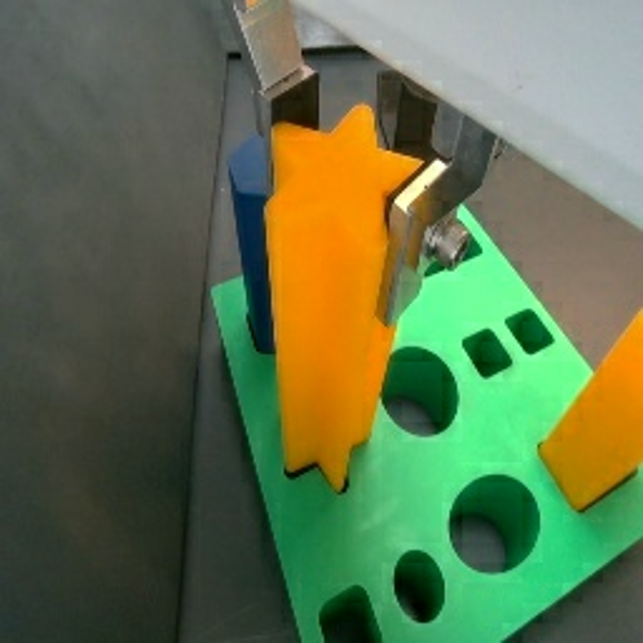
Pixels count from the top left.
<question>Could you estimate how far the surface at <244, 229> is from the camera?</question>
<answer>roughly 0.21 m</answer>
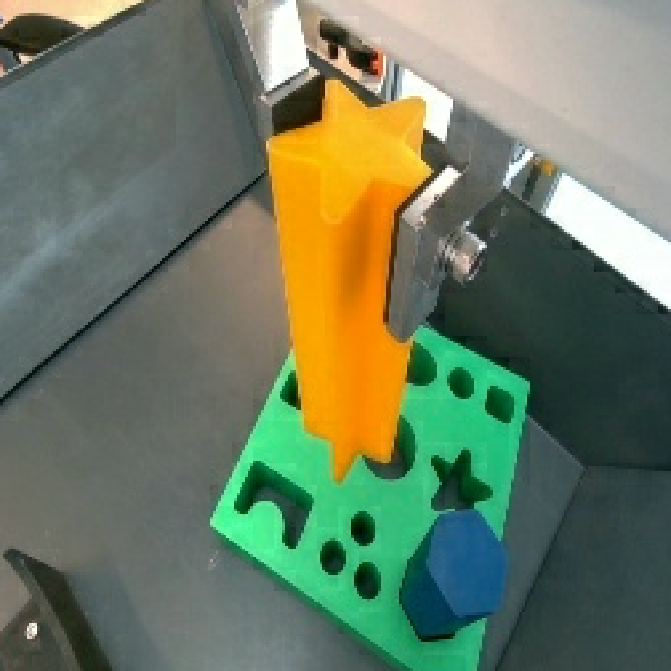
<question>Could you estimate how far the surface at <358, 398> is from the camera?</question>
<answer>roughly 0.20 m</answer>
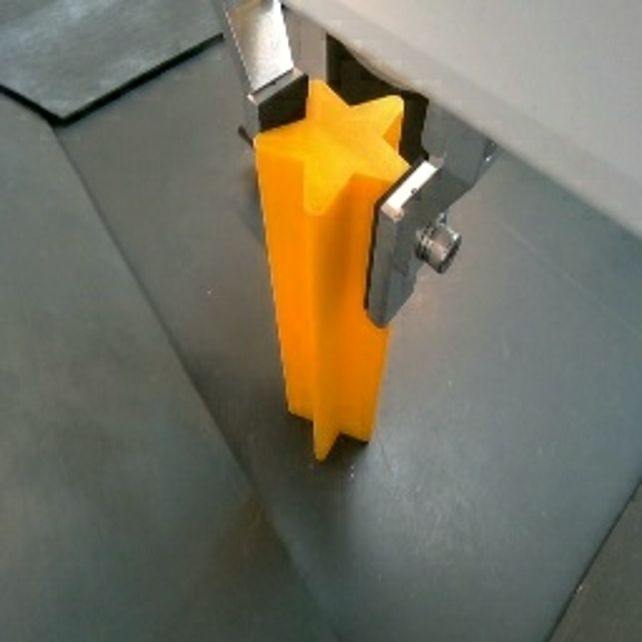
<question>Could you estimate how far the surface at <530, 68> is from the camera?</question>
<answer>roughly 0.06 m</answer>
